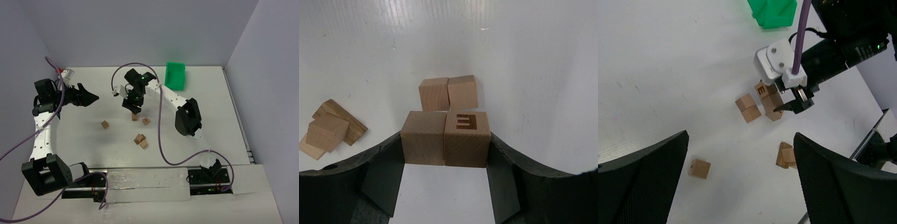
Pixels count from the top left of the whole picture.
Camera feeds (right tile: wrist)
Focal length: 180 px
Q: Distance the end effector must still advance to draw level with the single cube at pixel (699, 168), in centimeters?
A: Roughly 5.2 cm ahead of the tips.
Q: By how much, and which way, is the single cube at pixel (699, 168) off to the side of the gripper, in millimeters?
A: Roughly 81 mm left.
